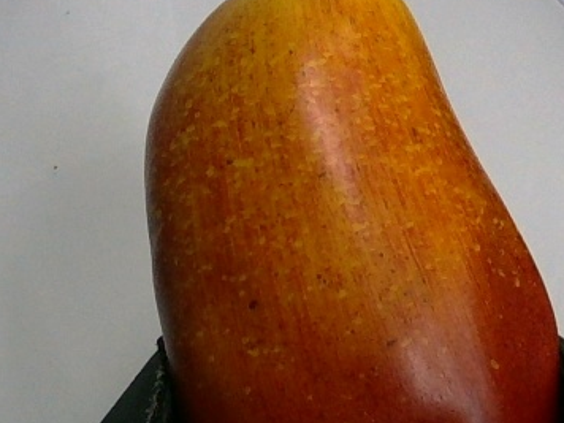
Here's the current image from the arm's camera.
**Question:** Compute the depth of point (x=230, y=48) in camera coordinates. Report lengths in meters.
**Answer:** 0.093 m

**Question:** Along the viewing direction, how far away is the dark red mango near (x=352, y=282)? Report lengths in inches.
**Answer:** 3.0 in

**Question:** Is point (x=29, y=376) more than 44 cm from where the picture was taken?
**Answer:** Nope

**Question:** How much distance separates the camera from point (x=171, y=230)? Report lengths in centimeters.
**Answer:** 8.7 cm

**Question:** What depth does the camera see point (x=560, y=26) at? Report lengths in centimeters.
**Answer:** 29.6 cm

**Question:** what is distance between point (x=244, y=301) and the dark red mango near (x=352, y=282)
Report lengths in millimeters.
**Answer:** 13 mm

